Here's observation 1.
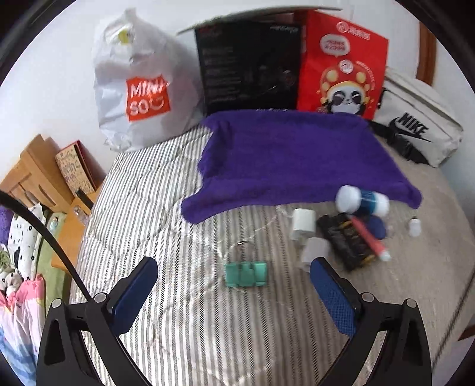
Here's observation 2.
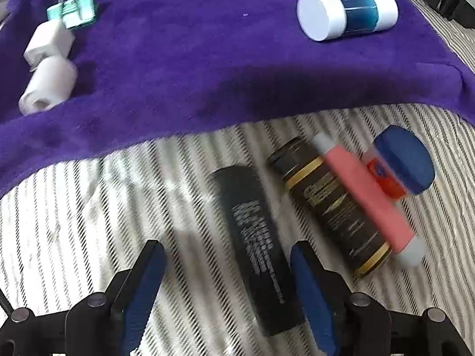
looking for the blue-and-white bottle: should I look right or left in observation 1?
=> right
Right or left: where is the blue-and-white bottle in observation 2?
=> right
